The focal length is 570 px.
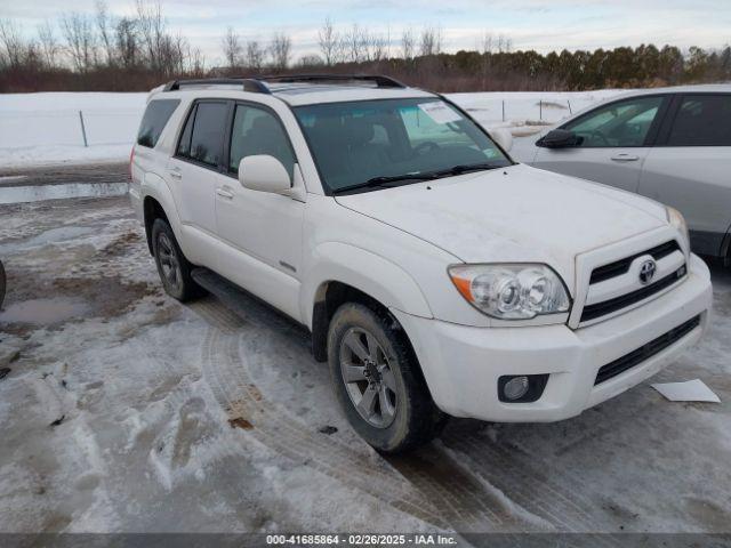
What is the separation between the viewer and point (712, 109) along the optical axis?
15.7ft

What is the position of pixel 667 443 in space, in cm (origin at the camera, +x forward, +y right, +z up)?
(296, 156, -87)

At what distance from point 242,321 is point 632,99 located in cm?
406

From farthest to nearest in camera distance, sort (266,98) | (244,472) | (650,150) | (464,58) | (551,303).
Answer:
(464,58) > (650,150) > (266,98) > (244,472) > (551,303)

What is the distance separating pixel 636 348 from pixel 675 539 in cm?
79

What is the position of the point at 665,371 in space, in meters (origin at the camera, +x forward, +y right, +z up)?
(3.67, 1.92, -0.63)

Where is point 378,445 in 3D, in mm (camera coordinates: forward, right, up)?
(2900, 66, -870)

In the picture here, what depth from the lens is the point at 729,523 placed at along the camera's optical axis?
2.43 meters

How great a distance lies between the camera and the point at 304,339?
3875mm

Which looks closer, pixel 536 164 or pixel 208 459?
pixel 208 459

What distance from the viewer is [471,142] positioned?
12.8ft

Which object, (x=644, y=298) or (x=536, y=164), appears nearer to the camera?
(x=644, y=298)

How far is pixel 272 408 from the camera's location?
341cm

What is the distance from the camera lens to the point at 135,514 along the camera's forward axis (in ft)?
8.52

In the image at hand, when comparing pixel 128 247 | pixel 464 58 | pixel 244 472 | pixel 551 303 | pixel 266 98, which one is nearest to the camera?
pixel 551 303

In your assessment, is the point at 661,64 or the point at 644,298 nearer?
the point at 644,298

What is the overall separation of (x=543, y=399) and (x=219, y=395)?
2.04 meters

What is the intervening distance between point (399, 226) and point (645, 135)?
3554 millimetres

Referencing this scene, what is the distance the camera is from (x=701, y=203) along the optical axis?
15.5 ft

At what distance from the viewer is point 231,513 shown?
2584 millimetres

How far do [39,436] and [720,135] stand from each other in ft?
17.6

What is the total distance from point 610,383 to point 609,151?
136 inches

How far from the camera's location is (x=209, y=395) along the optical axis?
3.57m
